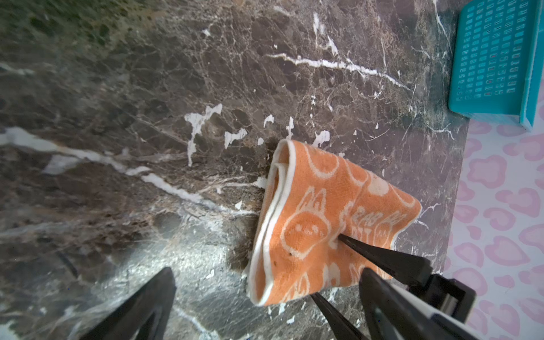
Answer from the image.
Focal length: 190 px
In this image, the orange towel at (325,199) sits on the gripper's right.
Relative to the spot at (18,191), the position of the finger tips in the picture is lower.
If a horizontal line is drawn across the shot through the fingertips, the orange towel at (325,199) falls above it.
